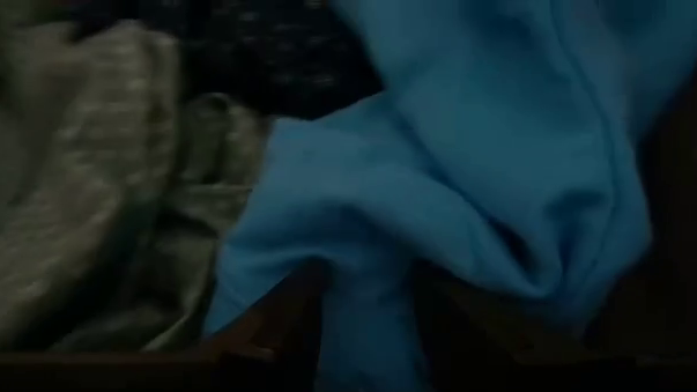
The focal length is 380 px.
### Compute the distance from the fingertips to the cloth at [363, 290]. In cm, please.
Straight-line range from the fingertips to the cloth at [363, 290]: 0.8 centimetres.

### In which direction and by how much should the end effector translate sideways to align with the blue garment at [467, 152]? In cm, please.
The TCP must translate sideways to align with the blue garment at [467, 152], by 2.1 centimetres right.

